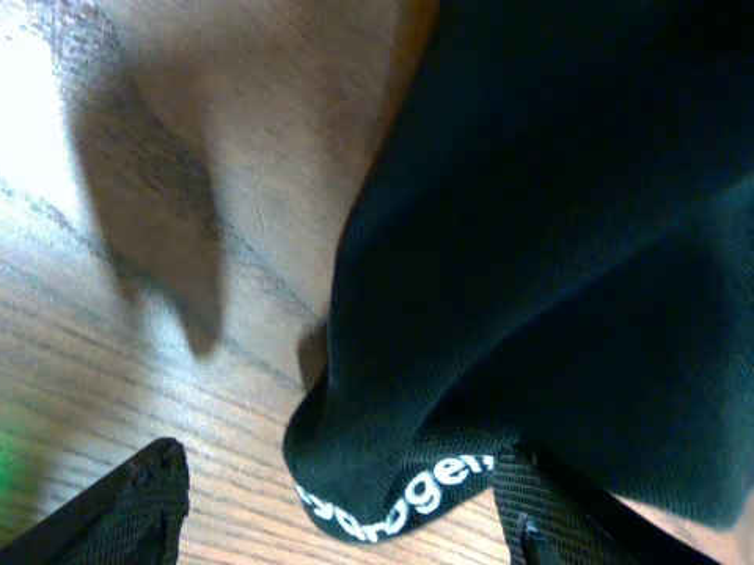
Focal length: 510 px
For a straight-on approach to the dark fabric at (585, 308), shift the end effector 48 millimeters to the right and 24 millimeters up.
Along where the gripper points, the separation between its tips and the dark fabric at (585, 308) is 17 millimeters.
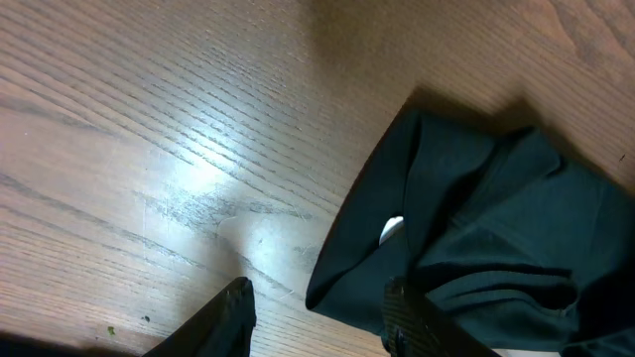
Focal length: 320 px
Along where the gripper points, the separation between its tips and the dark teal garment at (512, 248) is 120 millimeters.
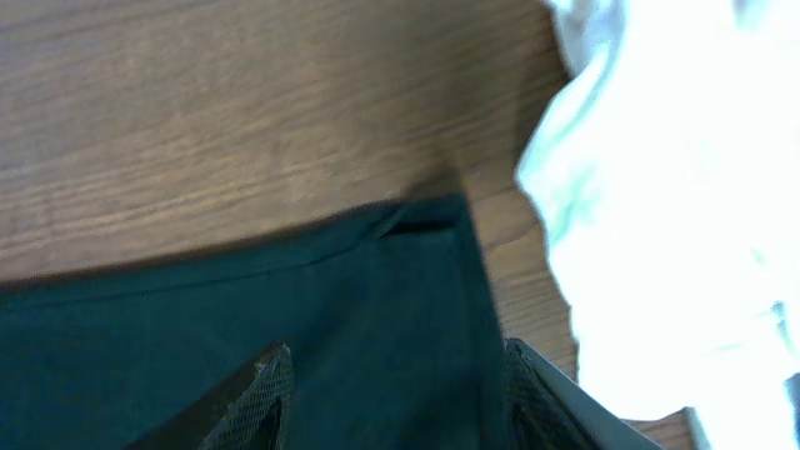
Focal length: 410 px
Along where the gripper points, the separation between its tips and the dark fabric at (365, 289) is 112 millimeters.
